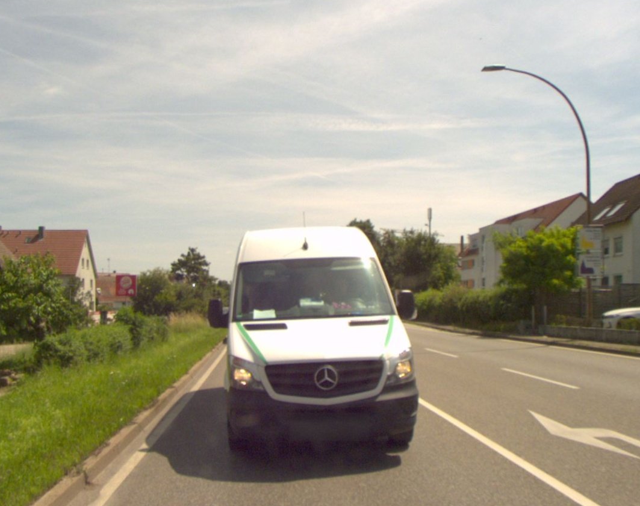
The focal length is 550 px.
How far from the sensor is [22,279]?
14.2 meters

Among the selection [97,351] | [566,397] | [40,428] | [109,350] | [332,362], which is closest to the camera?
[332,362]

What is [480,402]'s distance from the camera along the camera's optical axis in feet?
29.2

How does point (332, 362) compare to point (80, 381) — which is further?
point (80, 381)

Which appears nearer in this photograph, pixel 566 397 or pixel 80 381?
pixel 566 397

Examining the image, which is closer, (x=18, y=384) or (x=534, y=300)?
(x=18, y=384)

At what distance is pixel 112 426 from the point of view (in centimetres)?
655

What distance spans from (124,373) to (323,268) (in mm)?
7003

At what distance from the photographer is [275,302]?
7518 mm

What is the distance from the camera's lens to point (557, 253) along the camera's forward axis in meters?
23.4

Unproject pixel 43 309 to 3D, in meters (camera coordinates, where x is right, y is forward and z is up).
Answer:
(-8.46, 15.78, -1.71)

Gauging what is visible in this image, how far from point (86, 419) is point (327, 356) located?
143 inches

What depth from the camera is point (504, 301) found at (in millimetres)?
26226

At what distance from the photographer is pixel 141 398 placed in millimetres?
8385

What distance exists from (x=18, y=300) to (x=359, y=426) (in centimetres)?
1267

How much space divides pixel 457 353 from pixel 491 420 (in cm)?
1006

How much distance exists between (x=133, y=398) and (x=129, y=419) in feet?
5.65

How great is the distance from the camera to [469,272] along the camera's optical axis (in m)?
80.8

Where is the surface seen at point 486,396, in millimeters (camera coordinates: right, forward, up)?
(2774, 9494, -2485)

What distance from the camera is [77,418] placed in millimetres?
6670

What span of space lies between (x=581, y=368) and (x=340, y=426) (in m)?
9.80

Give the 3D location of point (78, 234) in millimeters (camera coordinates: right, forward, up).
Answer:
(-31537, 68557, 2348)

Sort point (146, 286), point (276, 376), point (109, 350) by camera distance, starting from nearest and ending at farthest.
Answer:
point (276, 376) → point (109, 350) → point (146, 286)
